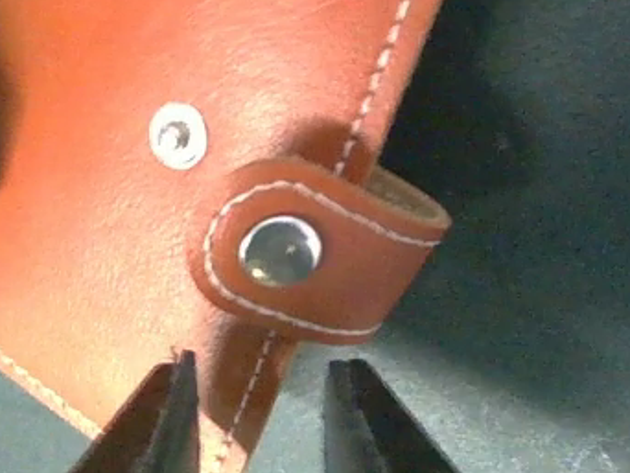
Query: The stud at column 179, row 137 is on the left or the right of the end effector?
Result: left
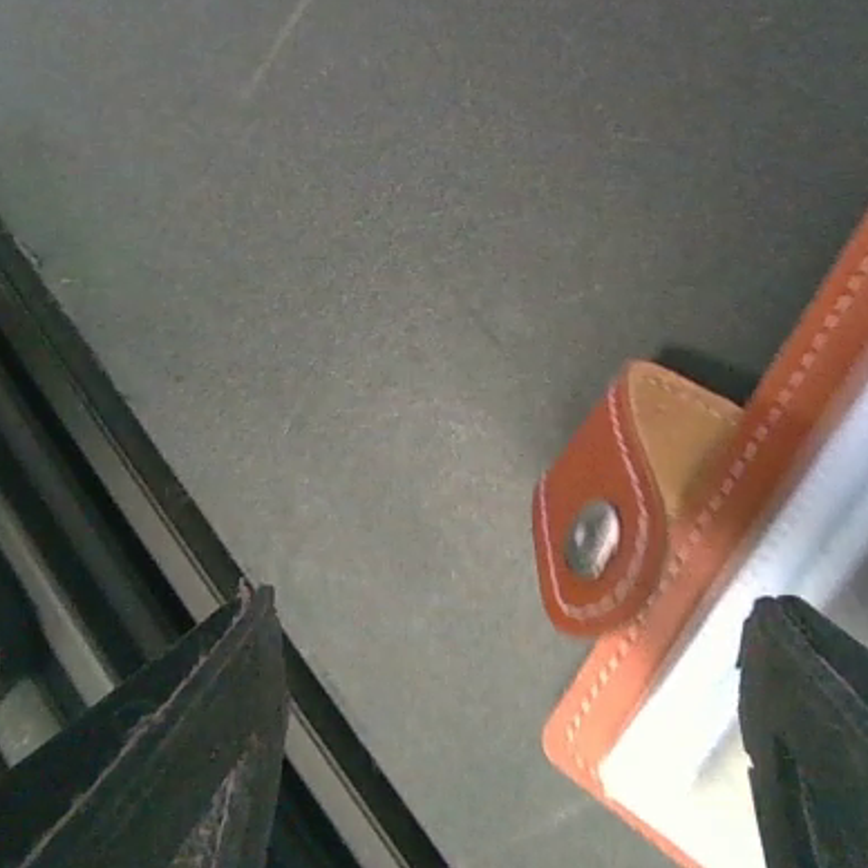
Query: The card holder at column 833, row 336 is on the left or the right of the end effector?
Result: right
